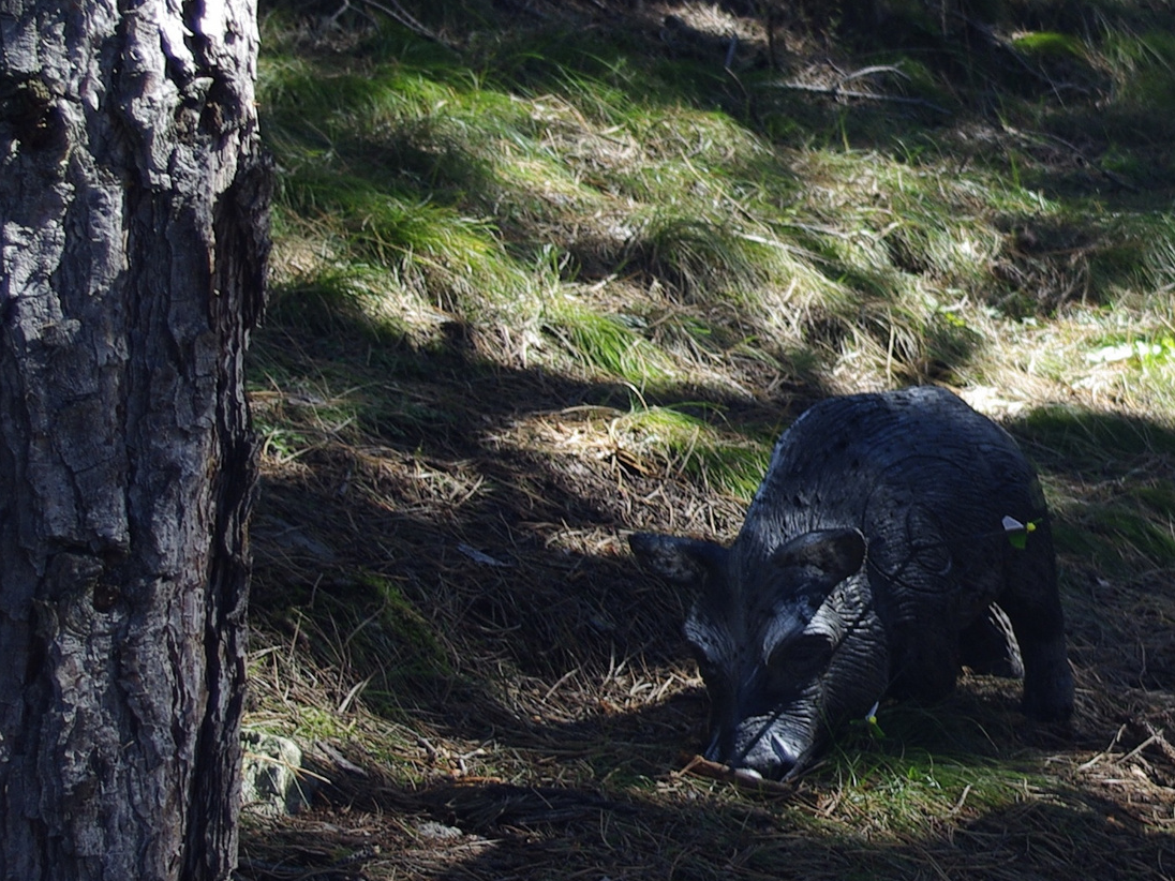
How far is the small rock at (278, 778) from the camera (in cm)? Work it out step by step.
Opposite edges: (274, 734), (274, 816)
True span ≈ 20.3 cm
Apparent span = 816 − 734 = 82 px
Focal length ≈ 1370 px
Distance from the camera = focal length × true span / apparent span = 1370 × 20.3 / 82 = 339.2 cm
